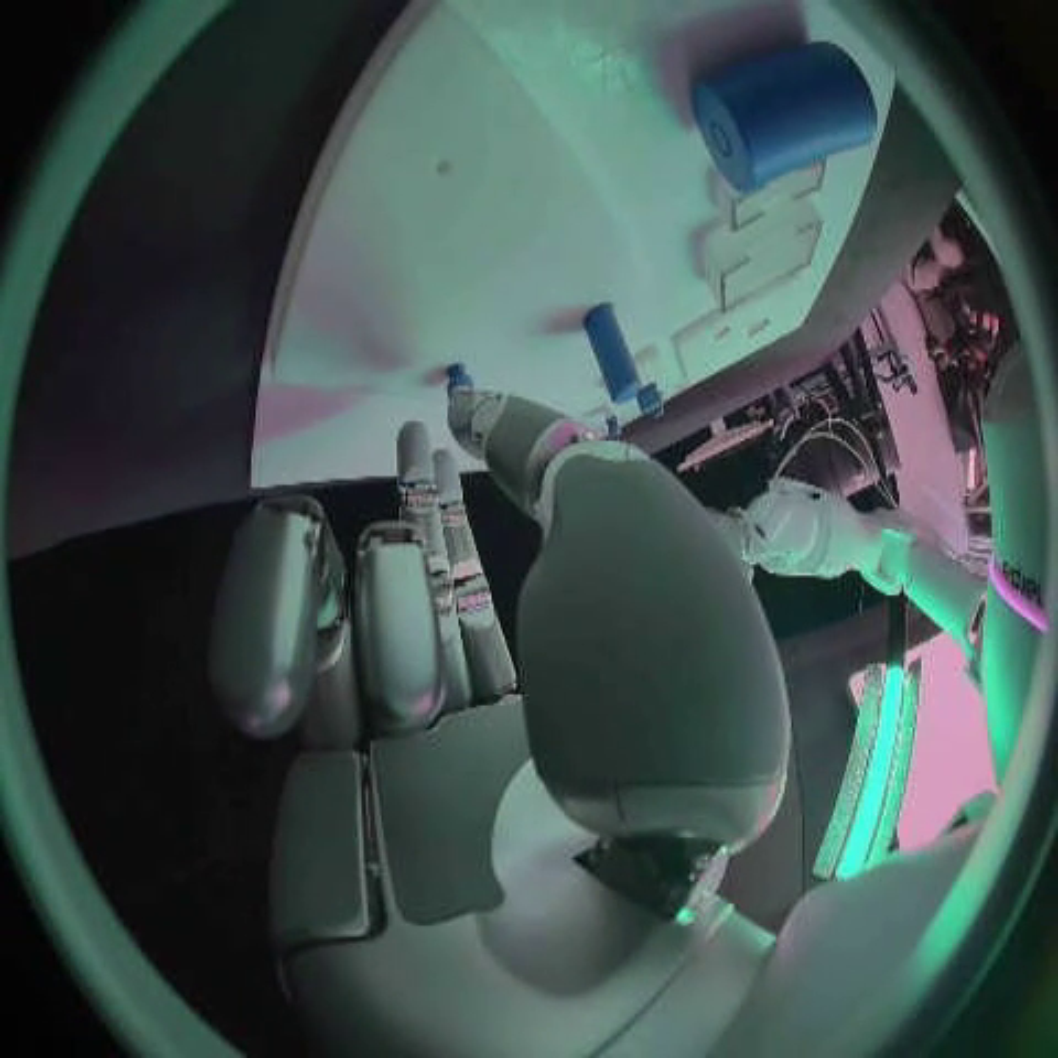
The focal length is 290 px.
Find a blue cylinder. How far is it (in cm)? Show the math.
Location: (618, 369)
Edges: (593, 307), (630, 399)
Size in pixels = sqrt((630 - 593)**2 + (399 - 307)**2) = 99 px
Physical size ~ 4.1 cm
Depth = focal length * physical size / size in pixels = 290 * 4.1 / 99 = 12.0 cm
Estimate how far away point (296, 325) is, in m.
0.07
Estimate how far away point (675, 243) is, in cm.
10.4
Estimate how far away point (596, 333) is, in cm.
12.2
